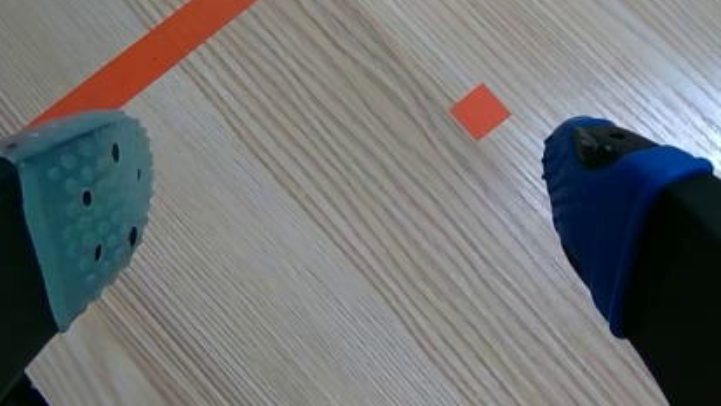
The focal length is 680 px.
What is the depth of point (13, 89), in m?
0.30
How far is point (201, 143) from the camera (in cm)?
29.7
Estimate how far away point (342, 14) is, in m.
0.32
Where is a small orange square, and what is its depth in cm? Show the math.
Location: (479, 110)
Endpoints: (462, 126), (497, 97)
Span in pixels = sqrt((497 - 462)^2 + (126 - 97)^2) = 45 px
Physical span: about 2.1 cm
Depth = focal length * physical span / span in pixels = 680 * 2.1 / 45 = 31.7 cm
